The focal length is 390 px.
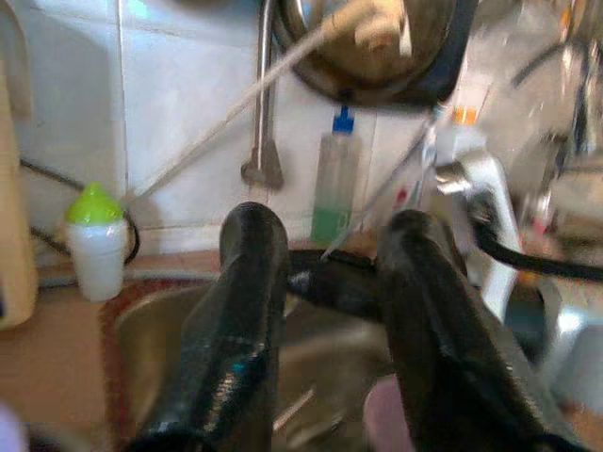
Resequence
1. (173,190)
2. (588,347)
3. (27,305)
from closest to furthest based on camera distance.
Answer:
(588,347) → (27,305) → (173,190)

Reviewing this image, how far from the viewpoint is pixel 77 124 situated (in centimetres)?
41.8

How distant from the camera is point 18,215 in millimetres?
295

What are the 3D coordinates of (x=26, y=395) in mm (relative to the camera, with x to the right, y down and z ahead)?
(-193, 118, 264)

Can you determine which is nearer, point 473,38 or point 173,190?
point 173,190

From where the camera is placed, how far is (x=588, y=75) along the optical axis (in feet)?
1.90

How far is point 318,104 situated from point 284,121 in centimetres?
6.6

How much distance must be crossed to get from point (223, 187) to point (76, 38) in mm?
235

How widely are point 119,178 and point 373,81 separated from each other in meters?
0.36

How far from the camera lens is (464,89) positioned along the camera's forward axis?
0.70 meters

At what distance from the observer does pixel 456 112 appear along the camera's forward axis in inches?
26.25

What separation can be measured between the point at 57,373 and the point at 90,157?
248 mm

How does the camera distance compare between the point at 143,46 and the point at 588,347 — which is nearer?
the point at 588,347

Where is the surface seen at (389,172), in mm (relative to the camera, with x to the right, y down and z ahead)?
(158, -98, 695)

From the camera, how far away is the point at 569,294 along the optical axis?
166 mm

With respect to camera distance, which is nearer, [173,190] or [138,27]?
[138,27]

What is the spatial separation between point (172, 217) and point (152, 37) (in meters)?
0.22

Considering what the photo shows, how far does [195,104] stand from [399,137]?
14.60 inches

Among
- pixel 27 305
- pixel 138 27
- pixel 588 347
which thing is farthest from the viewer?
pixel 138 27

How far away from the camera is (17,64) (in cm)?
37.6

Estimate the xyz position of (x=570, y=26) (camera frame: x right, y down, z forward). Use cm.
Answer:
(50.7, -37.8, 71.2)

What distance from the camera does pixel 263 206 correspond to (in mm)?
109

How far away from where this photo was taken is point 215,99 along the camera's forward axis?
0.49 metres
